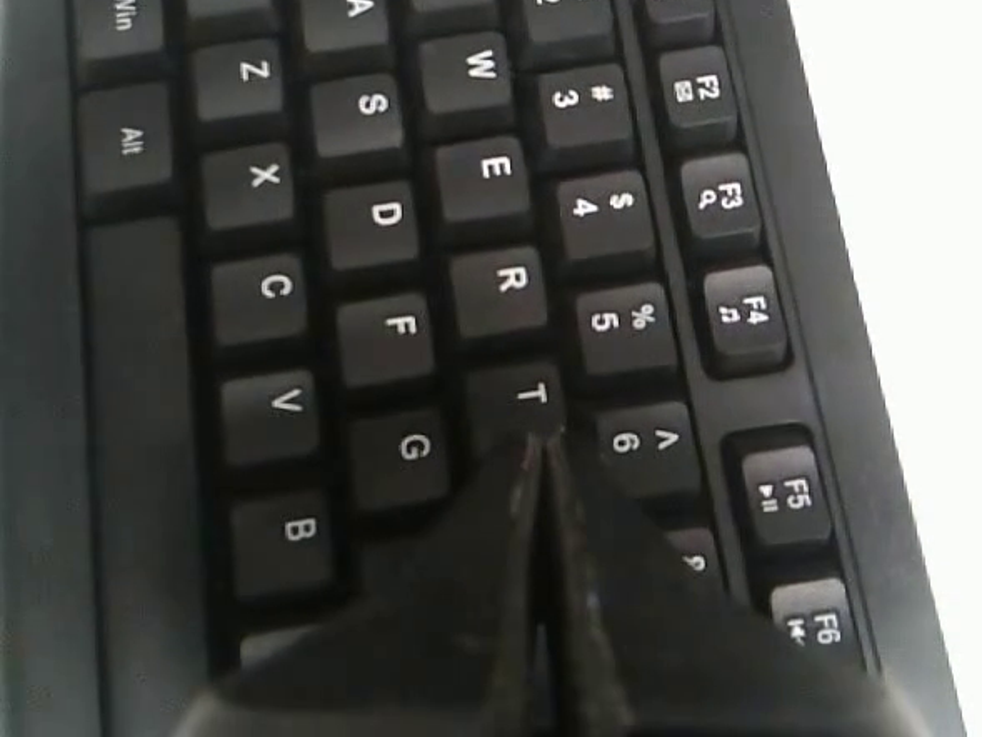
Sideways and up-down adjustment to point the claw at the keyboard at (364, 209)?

left 2.9 centimeters, then up 4.1 centimeters

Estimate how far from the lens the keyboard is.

13.6 centimeters

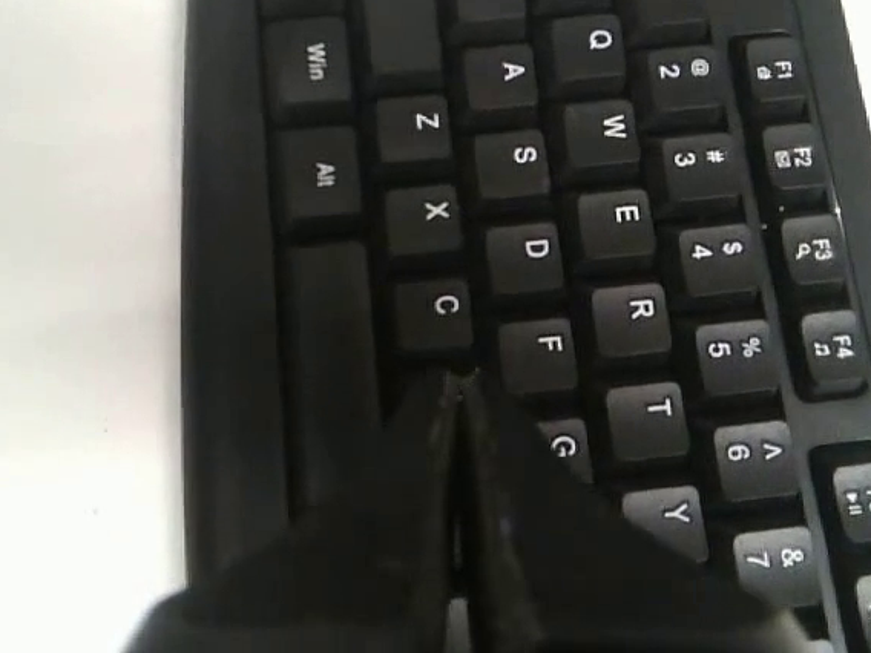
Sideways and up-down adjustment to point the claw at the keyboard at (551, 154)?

right 2.0 centimeters, then up 3.8 centimeters

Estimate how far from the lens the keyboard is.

15.7 centimeters

